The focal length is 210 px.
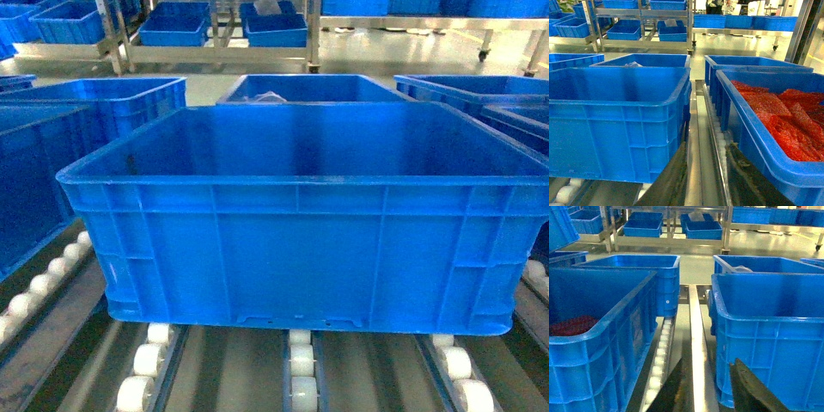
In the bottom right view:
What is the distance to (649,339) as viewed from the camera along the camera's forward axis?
524mm

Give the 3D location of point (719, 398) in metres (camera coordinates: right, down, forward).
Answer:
(0.057, 0.152, 0.345)

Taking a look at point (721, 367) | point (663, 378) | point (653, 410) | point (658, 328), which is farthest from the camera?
point (658, 328)

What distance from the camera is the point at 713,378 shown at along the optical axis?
16.77 inches

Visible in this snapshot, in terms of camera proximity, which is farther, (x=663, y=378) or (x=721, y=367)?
(x=663, y=378)

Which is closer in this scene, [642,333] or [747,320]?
[747,320]

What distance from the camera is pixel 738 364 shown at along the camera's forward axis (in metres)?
0.095

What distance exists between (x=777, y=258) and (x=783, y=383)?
0.849 m

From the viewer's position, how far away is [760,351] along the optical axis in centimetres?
29.1

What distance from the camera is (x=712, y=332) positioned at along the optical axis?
572 mm

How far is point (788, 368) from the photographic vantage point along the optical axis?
11.76 inches

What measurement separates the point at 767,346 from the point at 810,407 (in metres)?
0.137

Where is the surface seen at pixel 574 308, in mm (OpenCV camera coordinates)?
(-342, -1, 646)

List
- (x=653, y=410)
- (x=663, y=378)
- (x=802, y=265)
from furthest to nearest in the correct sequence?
(x=802, y=265) > (x=663, y=378) > (x=653, y=410)

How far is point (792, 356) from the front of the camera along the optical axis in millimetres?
291

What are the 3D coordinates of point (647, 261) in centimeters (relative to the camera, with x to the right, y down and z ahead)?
(-18.7, -23.0, 103.1)

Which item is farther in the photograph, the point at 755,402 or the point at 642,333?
the point at 642,333

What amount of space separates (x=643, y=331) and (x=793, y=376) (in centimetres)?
32.2

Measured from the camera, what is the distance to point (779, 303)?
1.961ft

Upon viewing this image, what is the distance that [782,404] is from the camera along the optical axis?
7.0cm

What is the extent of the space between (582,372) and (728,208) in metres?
2.425

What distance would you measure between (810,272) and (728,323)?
2.205 ft

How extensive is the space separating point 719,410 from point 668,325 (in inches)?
13.87
